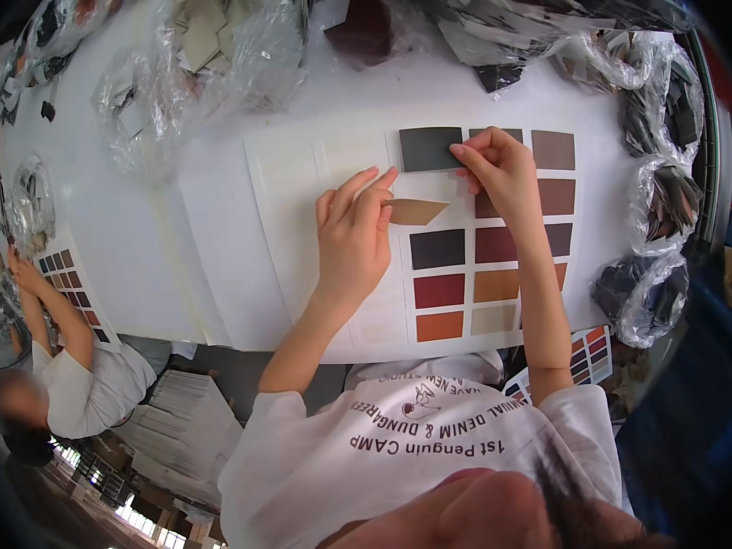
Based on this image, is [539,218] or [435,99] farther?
[435,99]

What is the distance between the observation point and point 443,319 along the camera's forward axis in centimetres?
38.6

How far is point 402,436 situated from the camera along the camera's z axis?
0.800 ft

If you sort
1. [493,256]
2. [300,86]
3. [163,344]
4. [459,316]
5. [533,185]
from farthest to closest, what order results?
[163,344] > [459,316] > [493,256] > [300,86] > [533,185]

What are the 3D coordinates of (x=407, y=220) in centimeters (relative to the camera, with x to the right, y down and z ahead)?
(4.1, -5.3, 27.0)

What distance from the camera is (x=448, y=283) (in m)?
0.36

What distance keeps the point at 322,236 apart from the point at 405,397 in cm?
19.9

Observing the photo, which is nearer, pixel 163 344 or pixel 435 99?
pixel 435 99

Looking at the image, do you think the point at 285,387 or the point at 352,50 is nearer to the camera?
the point at 352,50

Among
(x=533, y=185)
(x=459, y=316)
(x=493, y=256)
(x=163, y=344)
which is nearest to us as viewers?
(x=533, y=185)

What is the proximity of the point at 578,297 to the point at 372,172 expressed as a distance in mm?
354

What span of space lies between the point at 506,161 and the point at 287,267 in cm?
29.4

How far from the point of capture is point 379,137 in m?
0.28

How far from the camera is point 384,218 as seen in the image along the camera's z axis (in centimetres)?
25.3

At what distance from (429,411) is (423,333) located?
0.440ft

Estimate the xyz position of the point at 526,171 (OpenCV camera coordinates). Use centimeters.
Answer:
(15.5, -9.8, 22.3)

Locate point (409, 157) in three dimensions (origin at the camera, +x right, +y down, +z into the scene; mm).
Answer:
(48, -126, 282)

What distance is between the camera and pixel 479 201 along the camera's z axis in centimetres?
30.6

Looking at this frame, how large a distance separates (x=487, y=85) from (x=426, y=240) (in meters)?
0.20

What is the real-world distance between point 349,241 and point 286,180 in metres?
0.13

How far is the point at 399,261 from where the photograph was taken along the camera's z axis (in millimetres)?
350

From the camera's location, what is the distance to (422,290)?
36.7cm

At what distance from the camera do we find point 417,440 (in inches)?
9.50
